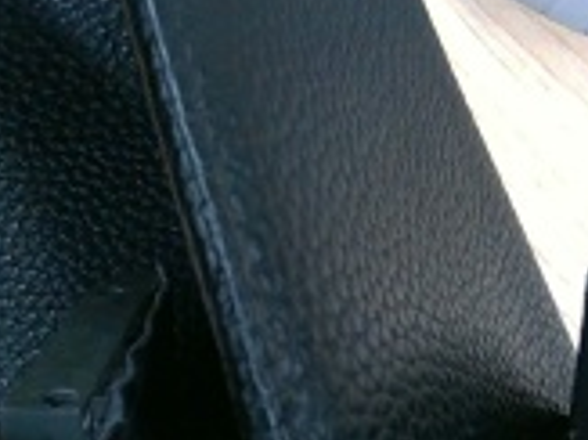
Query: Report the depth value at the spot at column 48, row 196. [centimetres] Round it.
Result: The spot at column 48, row 196 sits about 12 centimetres away.
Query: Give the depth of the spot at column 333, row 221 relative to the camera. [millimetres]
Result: Close to 77 millimetres.
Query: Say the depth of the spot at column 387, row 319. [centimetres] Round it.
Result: 8 centimetres.
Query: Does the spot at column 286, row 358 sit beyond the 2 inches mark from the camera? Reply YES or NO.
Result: YES
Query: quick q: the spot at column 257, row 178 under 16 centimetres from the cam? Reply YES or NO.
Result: YES
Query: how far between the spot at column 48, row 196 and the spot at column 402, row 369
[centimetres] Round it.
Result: Close to 7 centimetres.
